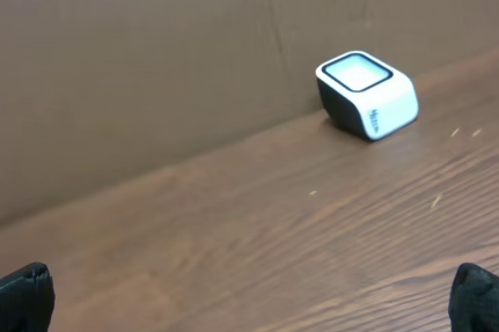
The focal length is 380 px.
Input: Measured only along the gripper's pointing direction, how far away from the fingertips is the white cube-shaped scanner in metres?
Output: 0.404 m
Input: Do we move right or left to line up with the white cube-shaped scanner?
Output: right
